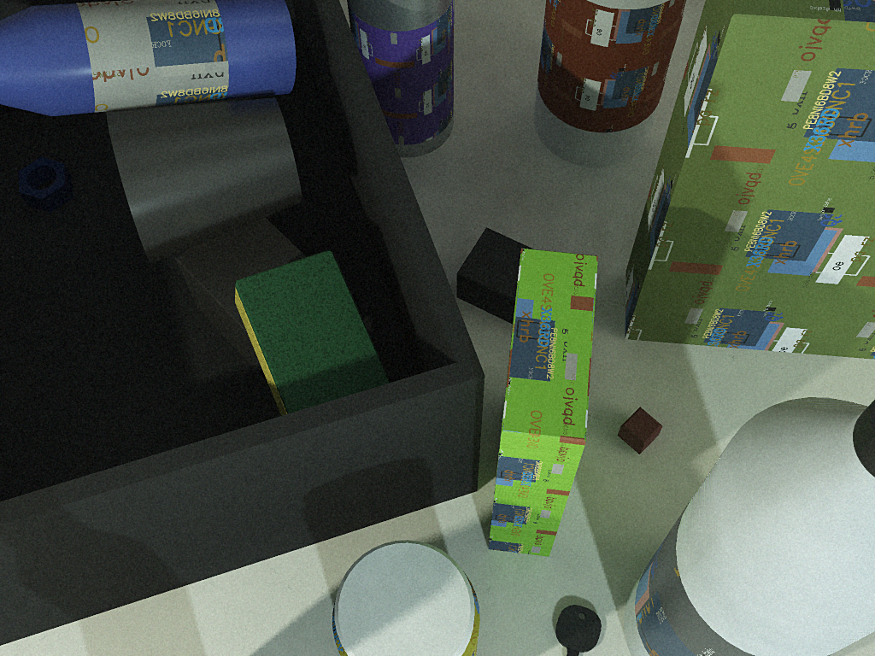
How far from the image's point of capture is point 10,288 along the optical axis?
0.693 metres

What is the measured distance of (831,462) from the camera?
1.099 feet

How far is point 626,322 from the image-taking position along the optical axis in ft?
2.194

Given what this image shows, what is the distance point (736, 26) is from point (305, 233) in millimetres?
368

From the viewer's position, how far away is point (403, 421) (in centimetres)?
49.1

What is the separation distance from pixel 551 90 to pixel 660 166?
0.473 feet

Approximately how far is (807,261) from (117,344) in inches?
17.11

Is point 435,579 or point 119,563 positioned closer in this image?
point 435,579

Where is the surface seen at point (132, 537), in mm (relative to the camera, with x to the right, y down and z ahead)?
(-152, 105, 508)

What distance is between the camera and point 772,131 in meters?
0.474

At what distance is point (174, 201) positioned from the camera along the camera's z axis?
1.861ft

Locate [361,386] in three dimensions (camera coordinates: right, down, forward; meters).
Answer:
(-0.042, 0.033, 0.565)

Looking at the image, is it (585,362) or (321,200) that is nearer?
(585,362)

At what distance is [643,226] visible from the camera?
2.047 ft

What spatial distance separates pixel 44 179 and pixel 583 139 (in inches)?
15.25

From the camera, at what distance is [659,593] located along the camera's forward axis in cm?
48.7

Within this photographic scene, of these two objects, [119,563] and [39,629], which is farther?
[39,629]
